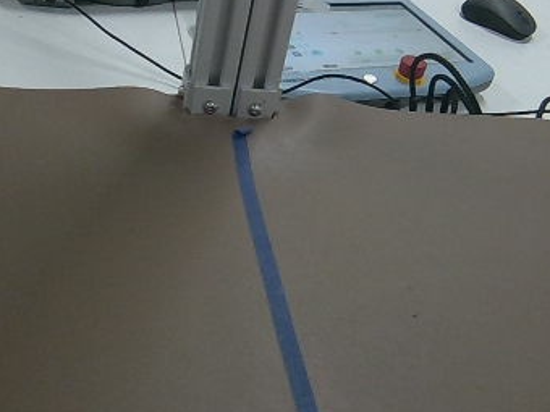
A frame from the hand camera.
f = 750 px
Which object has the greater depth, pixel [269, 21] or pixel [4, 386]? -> Pixel [269, 21].
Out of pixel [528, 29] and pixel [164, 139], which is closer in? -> Pixel [164, 139].
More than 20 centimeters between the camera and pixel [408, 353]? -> Yep.
